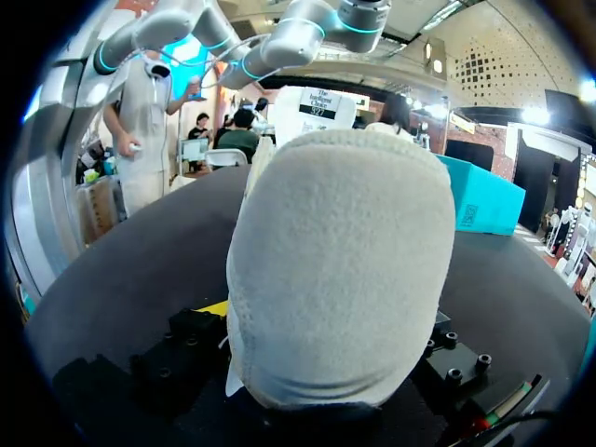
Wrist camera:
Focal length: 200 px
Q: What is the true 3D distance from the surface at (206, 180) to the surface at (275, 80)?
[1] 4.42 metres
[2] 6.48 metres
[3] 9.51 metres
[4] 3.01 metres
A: 2
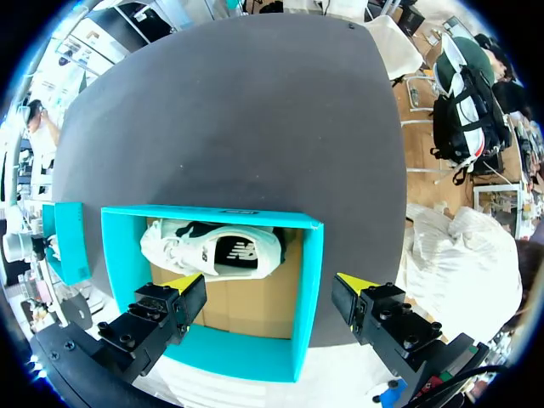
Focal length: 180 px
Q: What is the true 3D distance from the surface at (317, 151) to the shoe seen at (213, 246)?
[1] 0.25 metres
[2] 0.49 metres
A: 1
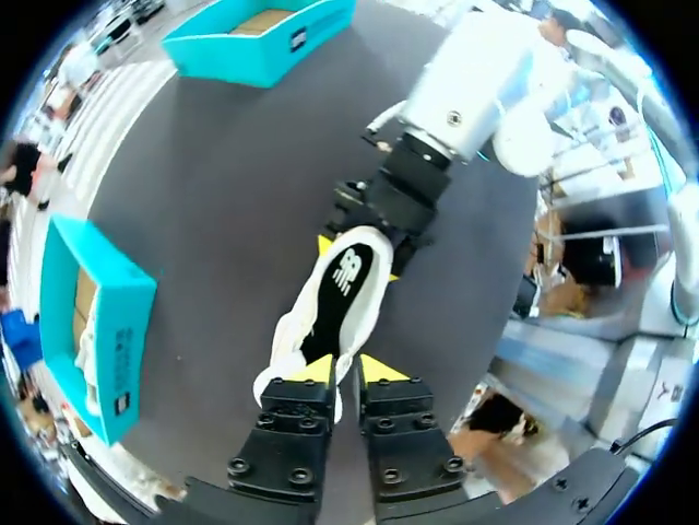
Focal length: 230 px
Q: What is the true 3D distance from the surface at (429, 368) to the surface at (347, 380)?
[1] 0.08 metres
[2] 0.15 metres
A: 2
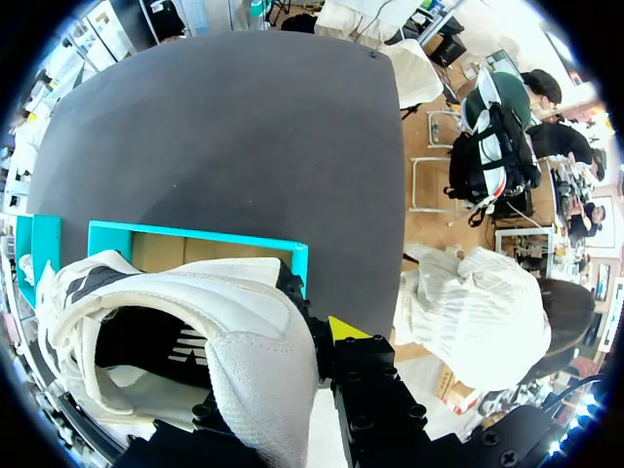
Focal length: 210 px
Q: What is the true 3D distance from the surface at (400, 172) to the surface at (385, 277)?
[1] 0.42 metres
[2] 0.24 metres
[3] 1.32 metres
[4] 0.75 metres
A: 2
